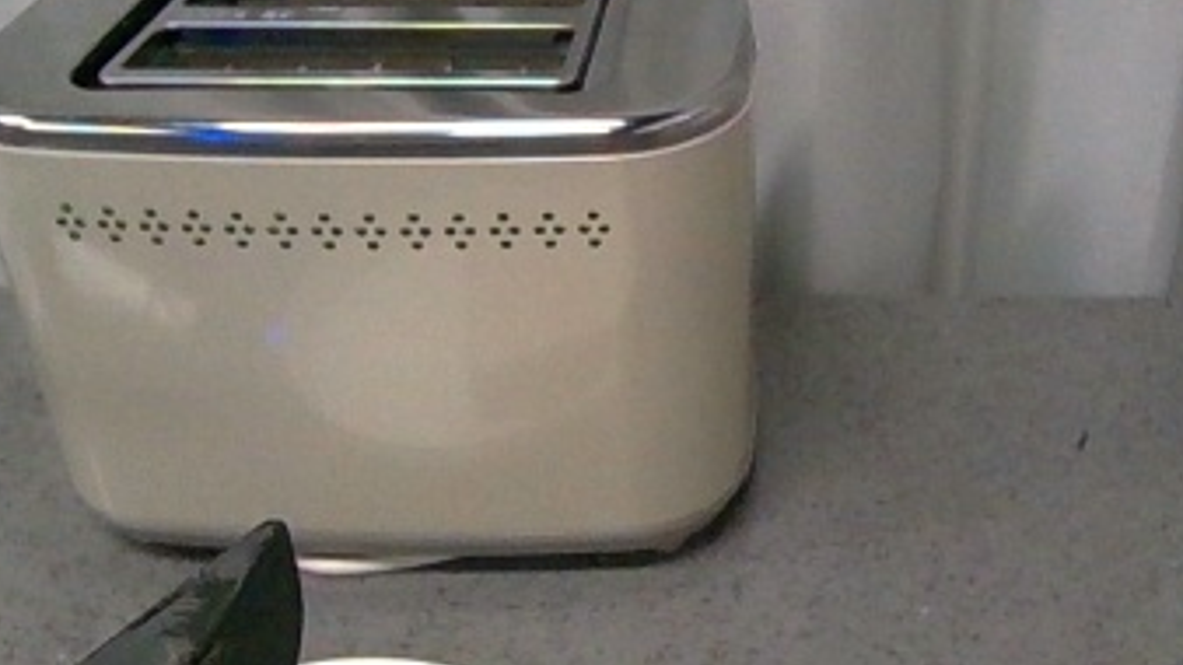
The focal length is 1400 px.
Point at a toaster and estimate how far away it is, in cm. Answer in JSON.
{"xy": [372, 232], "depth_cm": 41.8}
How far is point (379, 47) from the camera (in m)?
0.451
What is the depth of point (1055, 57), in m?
0.631
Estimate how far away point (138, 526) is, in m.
0.493
